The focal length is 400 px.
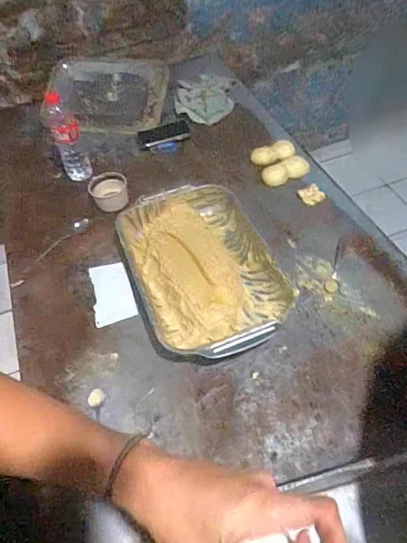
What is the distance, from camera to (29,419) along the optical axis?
0.324 meters

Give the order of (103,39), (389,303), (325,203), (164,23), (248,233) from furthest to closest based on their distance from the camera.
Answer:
(164,23), (103,39), (325,203), (248,233), (389,303)

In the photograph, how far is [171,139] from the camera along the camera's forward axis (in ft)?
3.812

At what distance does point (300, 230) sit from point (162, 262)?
330mm

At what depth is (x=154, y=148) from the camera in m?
1.187

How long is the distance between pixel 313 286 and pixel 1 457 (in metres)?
0.652

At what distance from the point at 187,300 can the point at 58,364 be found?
0.269 metres

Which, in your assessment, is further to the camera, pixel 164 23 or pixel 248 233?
pixel 164 23

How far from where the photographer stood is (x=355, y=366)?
716 millimetres

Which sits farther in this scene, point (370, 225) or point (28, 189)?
point (28, 189)

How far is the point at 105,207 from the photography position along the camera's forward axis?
97.4 centimetres

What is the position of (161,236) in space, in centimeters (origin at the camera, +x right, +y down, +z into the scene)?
(-9.5, -7.9, 88.8)

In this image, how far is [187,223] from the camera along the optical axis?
89.0 centimetres

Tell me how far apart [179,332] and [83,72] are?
1.008 metres

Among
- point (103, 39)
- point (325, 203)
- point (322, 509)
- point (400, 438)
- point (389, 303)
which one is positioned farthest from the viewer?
point (103, 39)

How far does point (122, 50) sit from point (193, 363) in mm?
1261

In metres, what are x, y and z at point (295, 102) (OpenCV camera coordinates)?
(0.453, -0.831, 1.954)

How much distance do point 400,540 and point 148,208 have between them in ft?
2.471

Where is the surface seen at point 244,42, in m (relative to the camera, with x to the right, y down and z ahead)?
(0.173, -0.962, 1.664)

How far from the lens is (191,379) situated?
0.716 meters

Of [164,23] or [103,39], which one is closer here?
[103,39]

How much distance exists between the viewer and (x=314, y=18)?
5.472 ft

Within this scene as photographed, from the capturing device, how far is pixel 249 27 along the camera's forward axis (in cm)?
161.0
